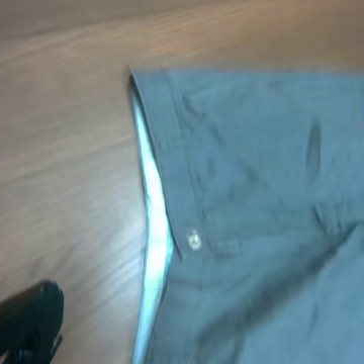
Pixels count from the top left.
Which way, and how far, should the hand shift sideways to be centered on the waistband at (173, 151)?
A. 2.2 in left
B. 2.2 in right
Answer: A. 2.2 in left
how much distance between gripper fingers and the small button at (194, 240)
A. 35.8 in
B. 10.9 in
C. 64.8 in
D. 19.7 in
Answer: B. 10.9 in
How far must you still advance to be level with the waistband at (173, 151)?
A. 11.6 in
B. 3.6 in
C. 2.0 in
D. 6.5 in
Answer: A. 11.6 in
